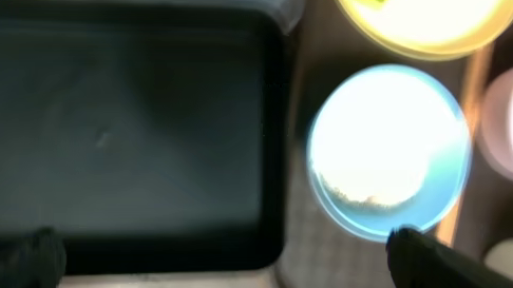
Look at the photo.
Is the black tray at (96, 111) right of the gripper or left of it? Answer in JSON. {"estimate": "left"}
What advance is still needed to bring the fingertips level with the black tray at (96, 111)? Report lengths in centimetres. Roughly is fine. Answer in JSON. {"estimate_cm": 17}
